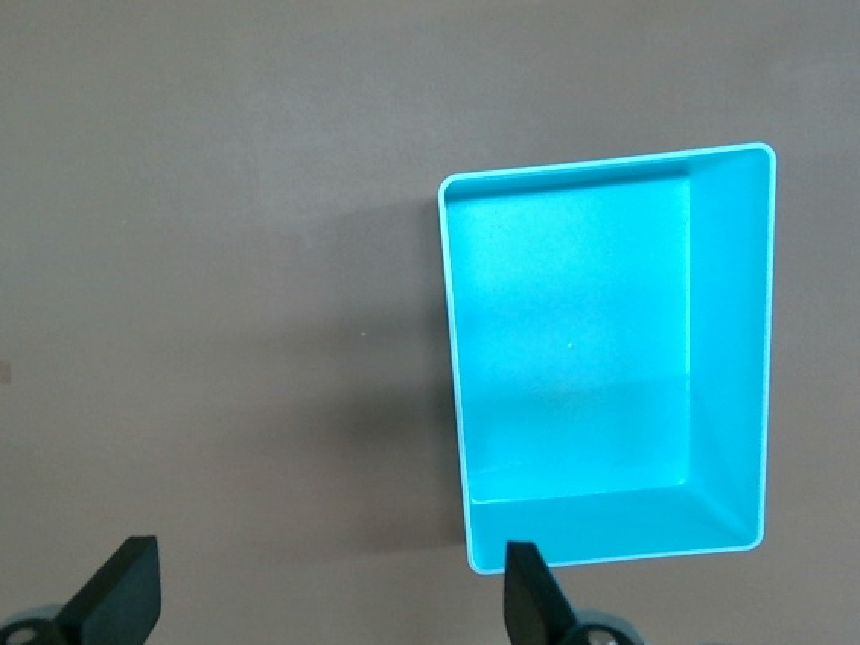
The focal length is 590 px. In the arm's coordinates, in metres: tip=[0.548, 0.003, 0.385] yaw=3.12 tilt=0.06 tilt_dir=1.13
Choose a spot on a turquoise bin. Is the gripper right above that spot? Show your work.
Turquoise bin: at (608, 279)
Going straight down, the gripper lands at: (370, 334)
Error right in the picture ≈ 0.215 m
Error up in the picture ≈ 0.049 m
Picture right, in the arm's axes = (cos(yaw), sin(yaw)) = (cos(3.12), sin(3.12)) = (-1.000, 0.022)
Picture up, in the arm's axes = (-sin(yaw), cos(yaw)) = (-0.022, -1.000)
Move = error right × picture right + error up × picture up = 0.215 × (-1.000, 0.022) + 0.049 × (-0.022, -1.000) = (-0.216, -0.044) m
Target = tip + move = (0.548, 0.003) + (-0.216, -0.044) = (0.332, -0.041) m
Distance to move = √((-0.216)² + (-0.044)²) = 0.220 m
Lined up (within 0.02 m)? 0.220 ≥ 0.02, so no
